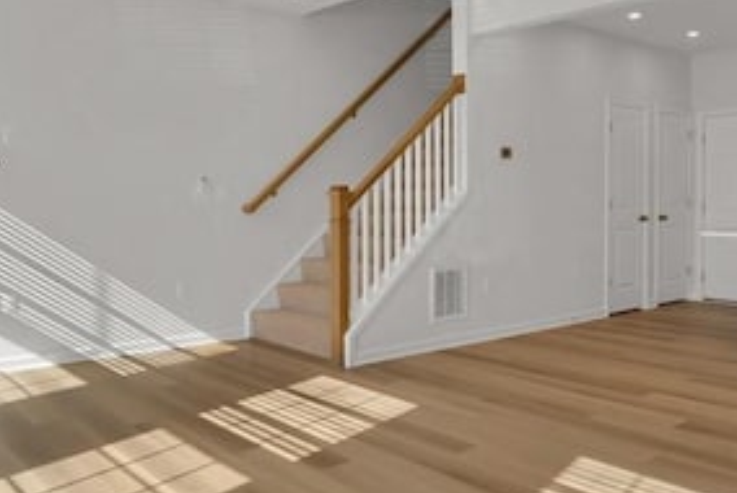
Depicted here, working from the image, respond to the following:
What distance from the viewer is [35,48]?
15.8 feet

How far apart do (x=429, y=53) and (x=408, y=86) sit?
0.59 metres

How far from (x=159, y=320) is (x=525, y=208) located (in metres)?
3.39

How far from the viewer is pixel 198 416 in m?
4.06

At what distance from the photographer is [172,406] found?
4.24 m

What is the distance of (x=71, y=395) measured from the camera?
4354mm

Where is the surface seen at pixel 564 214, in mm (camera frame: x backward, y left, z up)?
(-7270, -1768, 326)

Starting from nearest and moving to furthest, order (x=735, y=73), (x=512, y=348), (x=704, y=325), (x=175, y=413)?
1. (x=175, y=413)
2. (x=512, y=348)
3. (x=704, y=325)
4. (x=735, y=73)

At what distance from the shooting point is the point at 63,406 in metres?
4.14

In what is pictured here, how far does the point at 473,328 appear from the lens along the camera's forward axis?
21.0 feet

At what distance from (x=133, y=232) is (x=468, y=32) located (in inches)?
127

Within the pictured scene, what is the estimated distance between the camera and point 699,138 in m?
9.21

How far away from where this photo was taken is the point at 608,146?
781 cm

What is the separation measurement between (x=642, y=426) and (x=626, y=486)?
3.09 feet

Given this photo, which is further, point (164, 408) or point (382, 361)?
point (382, 361)

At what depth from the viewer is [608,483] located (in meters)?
3.43

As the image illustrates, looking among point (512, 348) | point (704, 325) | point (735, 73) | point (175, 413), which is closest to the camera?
point (175, 413)

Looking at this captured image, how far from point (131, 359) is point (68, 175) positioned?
1473 mm

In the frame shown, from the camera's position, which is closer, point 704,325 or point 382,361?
point 382,361

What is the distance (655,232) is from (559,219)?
189 centimetres

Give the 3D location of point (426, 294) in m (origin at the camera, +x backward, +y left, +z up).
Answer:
(-5.99, -0.41, -0.37)

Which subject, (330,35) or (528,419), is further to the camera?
(330,35)

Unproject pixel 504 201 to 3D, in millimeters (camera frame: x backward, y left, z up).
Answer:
(-6590, -1118, 411)
